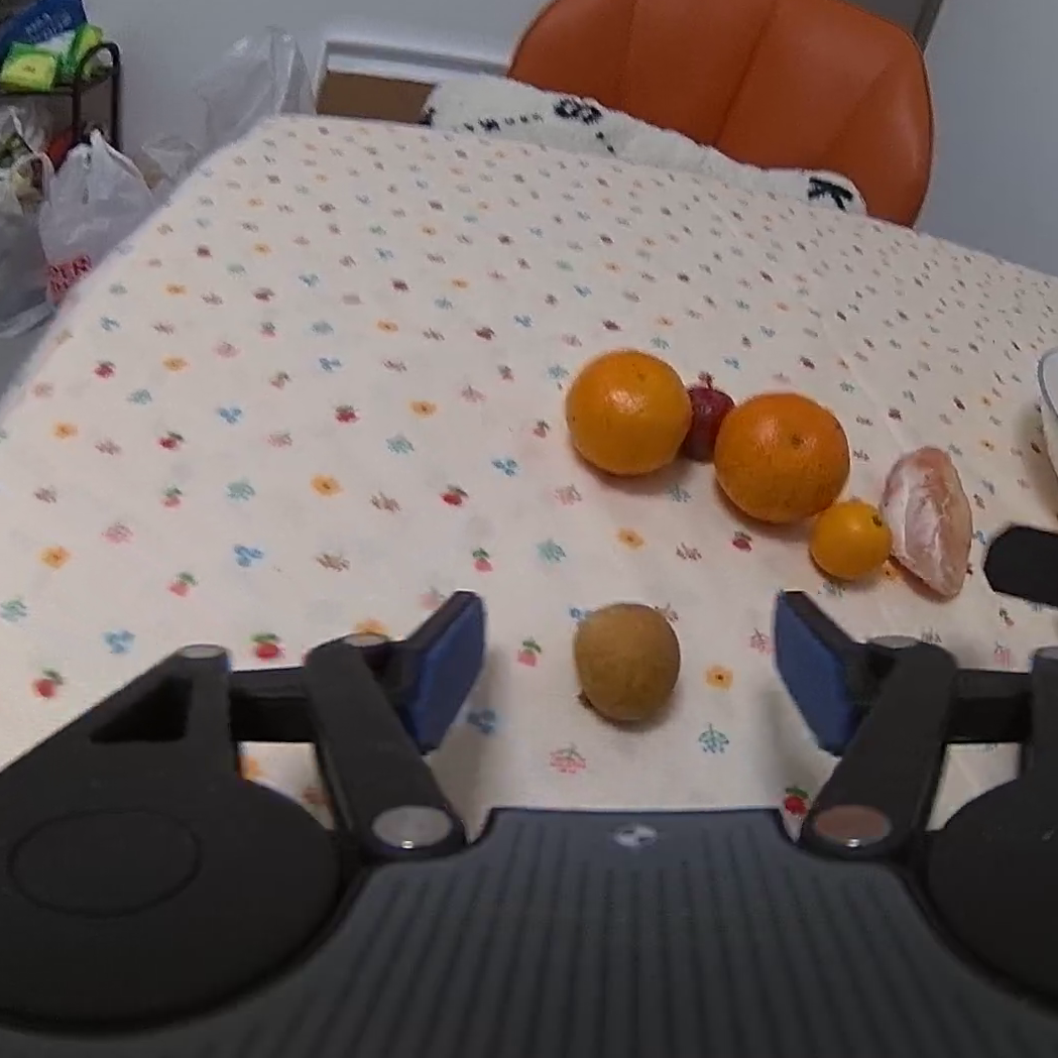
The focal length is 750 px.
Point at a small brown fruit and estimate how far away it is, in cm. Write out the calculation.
Location: (626, 661)
Opposite edges: (574, 665), (681, 665)
Apparent size = 681 - 574 = 107 px
Real size ≈ 2.4 cm
Distance = focal length · real size / apparent size = 750 · 2.4 / 107 = 16.8 cm
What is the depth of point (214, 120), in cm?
123.7
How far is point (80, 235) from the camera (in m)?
1.052
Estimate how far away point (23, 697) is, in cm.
11.9
